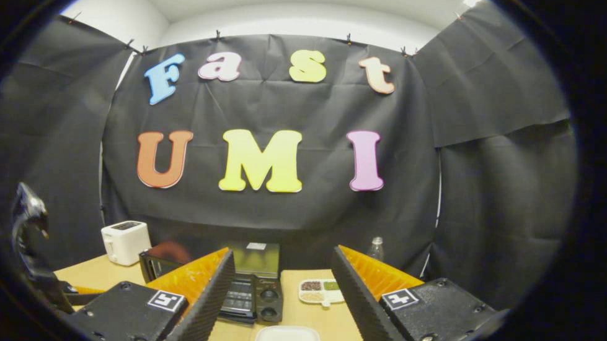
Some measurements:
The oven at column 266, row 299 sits 32.9 cm from the camera.
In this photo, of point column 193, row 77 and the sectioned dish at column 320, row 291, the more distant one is point column 193, row 77.
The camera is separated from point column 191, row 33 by 89.3 cm.
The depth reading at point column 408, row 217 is 84.0 cm.
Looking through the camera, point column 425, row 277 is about 77.0 cm away.
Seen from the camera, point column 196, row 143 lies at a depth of 81.0 cm.
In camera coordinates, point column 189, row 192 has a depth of 77.0 cm.
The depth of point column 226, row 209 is 78.3 cm.
